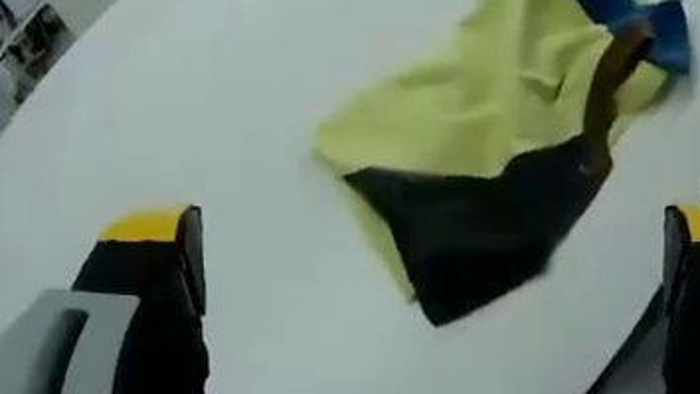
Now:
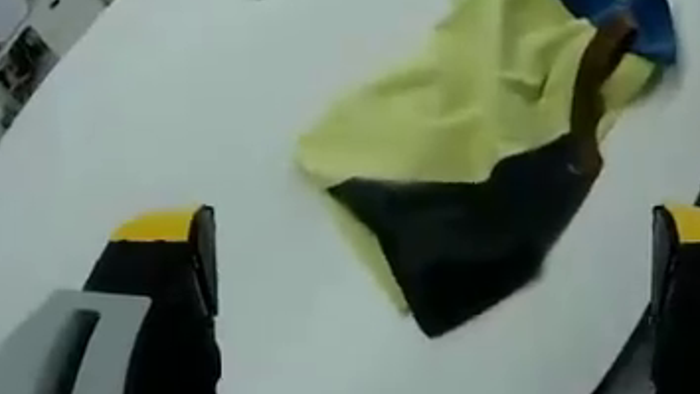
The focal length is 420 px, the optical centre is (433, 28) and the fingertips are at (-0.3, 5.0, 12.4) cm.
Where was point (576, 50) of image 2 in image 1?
[593, 55]
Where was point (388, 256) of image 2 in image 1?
[399, 245]
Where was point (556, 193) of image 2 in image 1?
[567, 192]
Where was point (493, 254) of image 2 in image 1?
[502, 247]
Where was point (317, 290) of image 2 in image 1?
[326, 275]
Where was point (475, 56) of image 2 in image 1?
[496, 54]
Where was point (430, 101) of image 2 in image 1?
[450, 97]
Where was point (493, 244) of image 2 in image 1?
[502, 238]
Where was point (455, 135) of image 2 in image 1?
[472, 130]
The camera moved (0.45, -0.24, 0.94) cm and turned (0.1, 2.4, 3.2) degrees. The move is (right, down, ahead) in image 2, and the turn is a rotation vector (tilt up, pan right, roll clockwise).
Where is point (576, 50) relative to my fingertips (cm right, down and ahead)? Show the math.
Same point in image 1: (593, 55)
Lens distortion: small
Without the rotation = (593, 55) rotated by (-0.1, -2.4, -3.2) degrees = (574, 47)
Parallax in y = 47 − 50 = -3 px, too small to triangulate
Estimated depth ≈ 30.5 cm
Right of the camera ≈ 10.9 cm
Down from the camera ≈ 1.6 cm
Offset = (right, down, depth) − fingertips = (10.9, 1.6, 30.5) − (-0.3, 5.0, 12.4) = (11.2, -3.4, 18.1) cm
If I closed now, would that point be between the fingertips? no
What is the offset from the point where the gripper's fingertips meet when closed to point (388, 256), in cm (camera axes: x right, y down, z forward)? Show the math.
Same point in image 1: (399, 245)
Lens distortion: too large to triangulate
Estimated depth ≈ 25.3 cm
Right of the camera ≈ -3.0 cm
Down from the camera ≈ 15.4 cm
Offset = (right, down, depth) − fingertips = (-3.0, 15.4, 25.3) − (-0.3, 5.0, 12.4) = (-2.7, 10.4, 12.9) cm
If I closed now, would that point be between the fingertips? no
